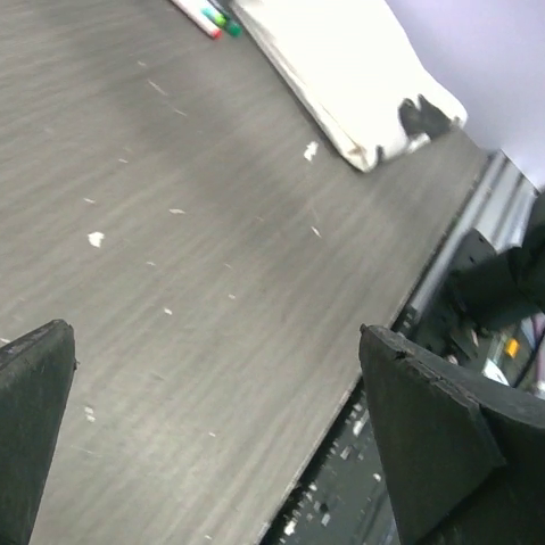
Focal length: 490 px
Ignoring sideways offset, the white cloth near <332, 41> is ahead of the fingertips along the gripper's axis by 0.42 m.
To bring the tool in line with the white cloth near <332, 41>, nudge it right.
